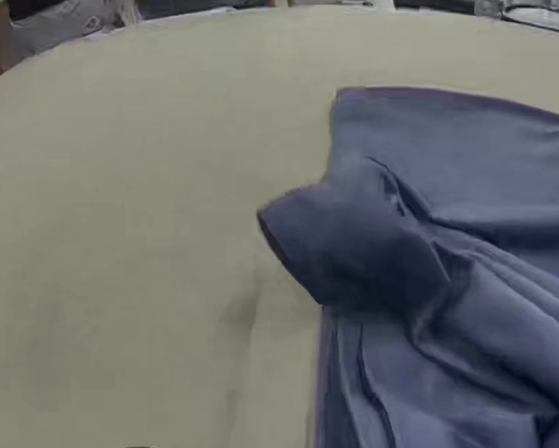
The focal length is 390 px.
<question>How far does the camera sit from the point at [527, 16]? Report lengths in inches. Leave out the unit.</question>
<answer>79.7</answer>
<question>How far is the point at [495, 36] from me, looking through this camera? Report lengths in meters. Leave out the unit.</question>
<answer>0.516</answer>
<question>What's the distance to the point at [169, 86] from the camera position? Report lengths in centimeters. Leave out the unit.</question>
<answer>36.9</answer>
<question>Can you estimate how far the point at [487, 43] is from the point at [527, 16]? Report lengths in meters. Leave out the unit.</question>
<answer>2.333</answer>
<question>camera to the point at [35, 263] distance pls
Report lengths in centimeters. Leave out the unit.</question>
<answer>18.7</answer>
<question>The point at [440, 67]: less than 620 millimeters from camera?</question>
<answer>Yes</answer>
